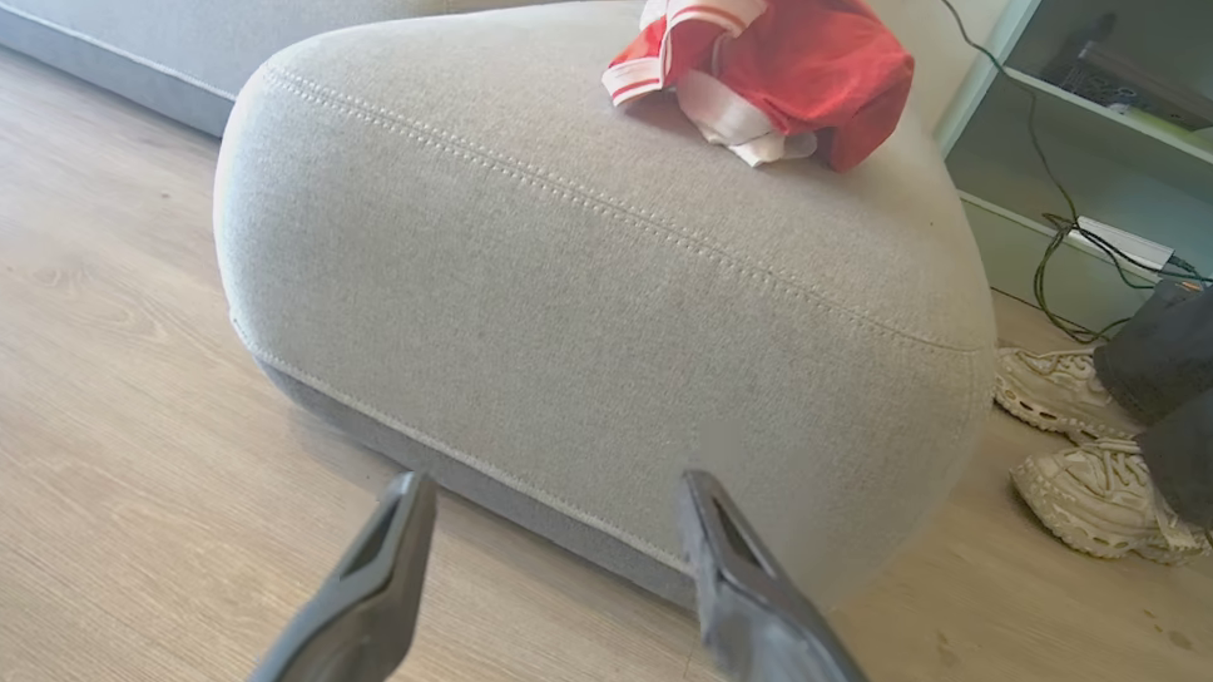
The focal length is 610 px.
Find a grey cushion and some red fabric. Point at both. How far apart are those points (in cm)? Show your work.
Grey cushion: at (599, 307), depth ≈ 37.3 cm
Red fabric: at (816, 63), depth ≈ 35.8 cm
Gap across the image ≈ 19.2 cm
Depth gap = 37.3 − 35.8 = 1.5 cm
Distance = √(gap across the image² + depth gap²) = √(19.2² + 1.5²) = 19.3 cm
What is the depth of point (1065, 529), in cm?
75.8
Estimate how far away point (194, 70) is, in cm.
84.6
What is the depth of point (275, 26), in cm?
77.2
